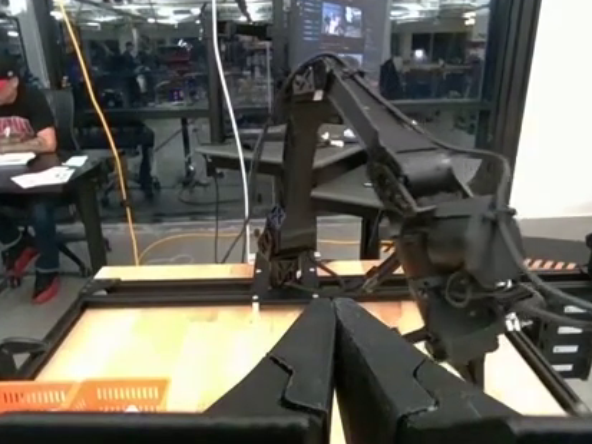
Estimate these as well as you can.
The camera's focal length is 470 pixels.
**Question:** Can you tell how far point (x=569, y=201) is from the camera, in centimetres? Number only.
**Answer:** 316.4

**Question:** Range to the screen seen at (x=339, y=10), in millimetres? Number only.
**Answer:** 1344

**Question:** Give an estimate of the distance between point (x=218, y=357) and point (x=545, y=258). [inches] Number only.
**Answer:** 24.9

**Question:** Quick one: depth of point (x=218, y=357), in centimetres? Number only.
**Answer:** 68.3

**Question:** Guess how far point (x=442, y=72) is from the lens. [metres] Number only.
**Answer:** 3.299

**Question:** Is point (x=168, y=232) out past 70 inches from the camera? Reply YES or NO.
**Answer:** YES.

